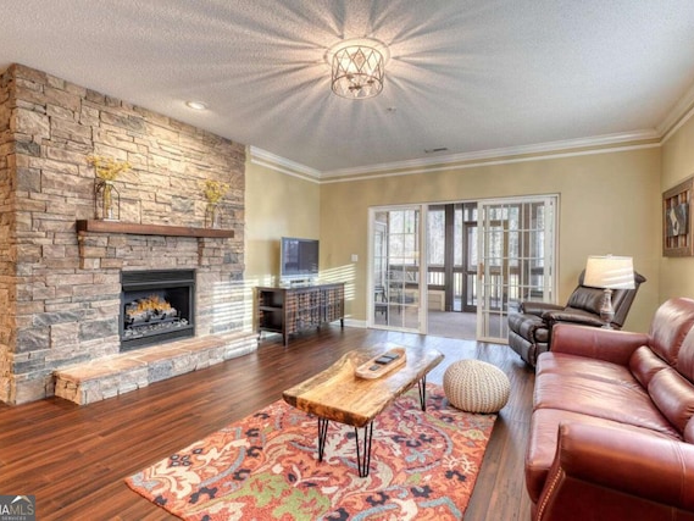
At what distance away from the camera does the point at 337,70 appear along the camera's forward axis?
269 cm

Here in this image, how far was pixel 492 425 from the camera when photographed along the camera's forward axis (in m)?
2.61

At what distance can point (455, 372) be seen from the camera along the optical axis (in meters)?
2.87

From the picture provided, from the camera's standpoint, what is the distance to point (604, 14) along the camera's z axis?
2204mm

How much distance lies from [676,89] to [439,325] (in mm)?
4504

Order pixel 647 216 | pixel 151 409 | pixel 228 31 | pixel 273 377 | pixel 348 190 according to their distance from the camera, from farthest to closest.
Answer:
1. pixel 348 190
2. pixel 647 216
3. pixel 273 377
4. pixel 151 409
5. pixel 228 31

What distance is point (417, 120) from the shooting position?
3.95 m

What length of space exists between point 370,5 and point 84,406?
3570mm

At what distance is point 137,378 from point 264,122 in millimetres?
2927

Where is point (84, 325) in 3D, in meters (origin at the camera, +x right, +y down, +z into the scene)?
(-2.40, 0.59, 3.29)

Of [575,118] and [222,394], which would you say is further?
[575,118]

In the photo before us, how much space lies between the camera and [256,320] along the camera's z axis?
5.15 metres

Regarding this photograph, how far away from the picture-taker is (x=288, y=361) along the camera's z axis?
4.14m

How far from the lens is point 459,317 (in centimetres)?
740

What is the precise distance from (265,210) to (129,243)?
6.74ft

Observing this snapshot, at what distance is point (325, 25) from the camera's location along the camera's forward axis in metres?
2.36

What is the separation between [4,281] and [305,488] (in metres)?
3.03

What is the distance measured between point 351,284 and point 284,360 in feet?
7.72

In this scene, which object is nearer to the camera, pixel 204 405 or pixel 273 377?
pixel 204 405

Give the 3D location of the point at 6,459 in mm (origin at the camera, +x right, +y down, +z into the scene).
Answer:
(-2029, 1185, 2144)

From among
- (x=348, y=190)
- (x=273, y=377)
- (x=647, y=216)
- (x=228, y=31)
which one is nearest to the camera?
(x=228, y=31)

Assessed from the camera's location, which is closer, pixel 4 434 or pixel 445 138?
pixel 4 434

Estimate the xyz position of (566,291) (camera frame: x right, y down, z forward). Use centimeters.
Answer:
(288, 40, 471)
